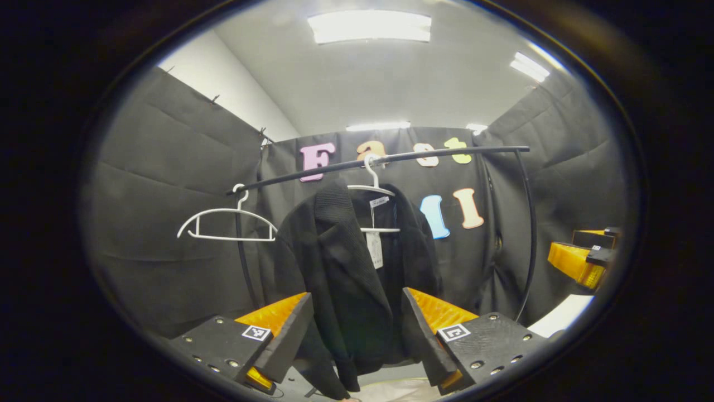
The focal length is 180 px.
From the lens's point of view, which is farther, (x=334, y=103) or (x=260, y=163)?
(x=334, y=103)

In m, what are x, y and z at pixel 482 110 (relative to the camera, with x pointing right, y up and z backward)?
(2.079, 1.723, -2.008)

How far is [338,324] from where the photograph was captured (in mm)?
260

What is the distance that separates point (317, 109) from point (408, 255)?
9.658 feet

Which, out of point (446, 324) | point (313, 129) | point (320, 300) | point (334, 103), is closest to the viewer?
point (446, 324)

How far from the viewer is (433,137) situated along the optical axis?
132.1 cm

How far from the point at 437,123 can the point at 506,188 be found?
92.14 inches

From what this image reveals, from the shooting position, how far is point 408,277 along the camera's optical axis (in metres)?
0.381

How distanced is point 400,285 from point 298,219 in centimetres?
30.5

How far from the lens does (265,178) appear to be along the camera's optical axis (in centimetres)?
128.8

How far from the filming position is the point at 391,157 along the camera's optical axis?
43.0cm

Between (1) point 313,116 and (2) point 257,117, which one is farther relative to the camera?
(1) point 313,116

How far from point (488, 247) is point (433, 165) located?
29.78 inches

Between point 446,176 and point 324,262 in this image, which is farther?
point 446,176

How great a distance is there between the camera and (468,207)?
100.1 cm

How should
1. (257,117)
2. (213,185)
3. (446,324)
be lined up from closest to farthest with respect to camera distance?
(446,324) < (213,185) < (257,117)

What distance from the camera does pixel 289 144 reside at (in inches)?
55.32

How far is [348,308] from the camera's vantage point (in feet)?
0.890

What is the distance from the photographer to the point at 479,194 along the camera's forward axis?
3.302 ft

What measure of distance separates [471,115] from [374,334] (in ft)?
11.035

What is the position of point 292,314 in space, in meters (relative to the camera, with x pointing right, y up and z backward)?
(-0.047, -0.094, -0.102)

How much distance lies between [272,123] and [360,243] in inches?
103.46

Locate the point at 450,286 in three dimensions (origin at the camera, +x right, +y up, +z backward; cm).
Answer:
(54.0, -54.6, -82.0)
